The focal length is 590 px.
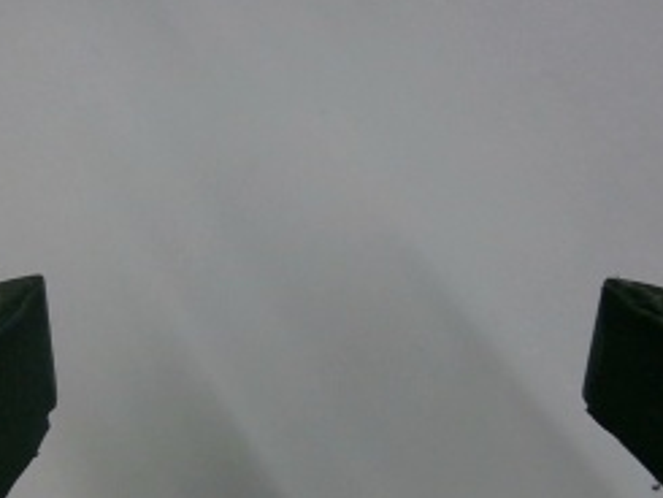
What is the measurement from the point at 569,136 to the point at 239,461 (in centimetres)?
18.2

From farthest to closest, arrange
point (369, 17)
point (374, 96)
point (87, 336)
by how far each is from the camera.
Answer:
1. point (369, 17)
2. point (374, 96)
3. point (87, 336)

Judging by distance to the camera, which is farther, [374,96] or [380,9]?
[380,9]

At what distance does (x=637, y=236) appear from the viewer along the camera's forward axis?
0.756 feet

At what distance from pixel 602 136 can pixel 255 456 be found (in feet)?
0.623

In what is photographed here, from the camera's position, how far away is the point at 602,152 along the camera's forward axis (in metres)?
0.248

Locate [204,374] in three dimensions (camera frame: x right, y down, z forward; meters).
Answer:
(-0.037, 0.037, 0.168)

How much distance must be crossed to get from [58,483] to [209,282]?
71mm

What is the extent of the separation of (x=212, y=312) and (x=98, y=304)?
0.034 m

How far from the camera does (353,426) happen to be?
171mm

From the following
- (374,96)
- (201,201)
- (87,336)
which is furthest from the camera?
(374,96)

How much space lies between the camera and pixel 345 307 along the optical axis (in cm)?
18.9

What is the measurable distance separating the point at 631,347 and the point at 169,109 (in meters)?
0.173

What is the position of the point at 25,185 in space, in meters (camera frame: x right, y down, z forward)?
(-0.100, -0.021, 0.184)

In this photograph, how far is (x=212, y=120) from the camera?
213 millimetres

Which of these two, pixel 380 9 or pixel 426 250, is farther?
pixel 380 9

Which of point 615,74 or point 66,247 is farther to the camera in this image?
point 615,74

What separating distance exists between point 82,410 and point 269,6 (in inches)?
7.03

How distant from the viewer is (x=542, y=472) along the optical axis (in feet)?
0.585

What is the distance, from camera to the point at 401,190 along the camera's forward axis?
0.710 feet

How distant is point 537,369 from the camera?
19.4 centimetres

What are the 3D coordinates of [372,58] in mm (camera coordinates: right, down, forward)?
(16, -78, 246)

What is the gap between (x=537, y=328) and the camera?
202 millimetres
